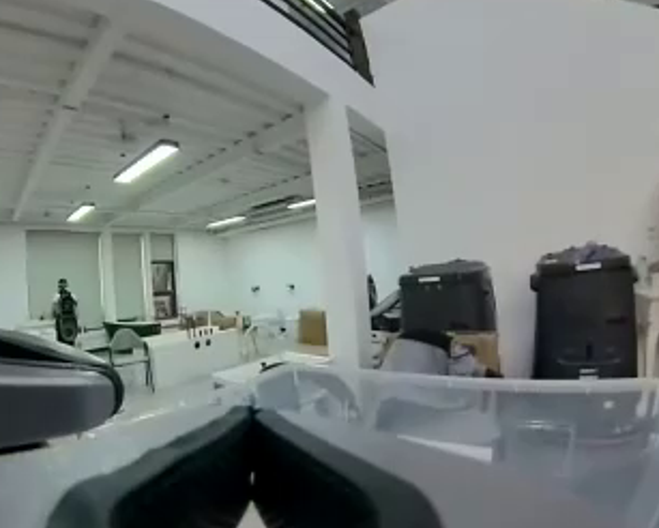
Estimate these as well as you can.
I need to know: is point 303,398 over 1m from the camera?
no
Determine the distance from point 421,56 to point 155,286.
4.79m
Is point 155,286 or point 499,93 the nearer one?
point 499,93
Estimate the camera's range to point 432,387.
0.49m
How far back from the lens is point 421,56?
2.69m
In this picture, how far from the camera is point 378,69?
2.92m
depth from camera for point 243,125
2.91m
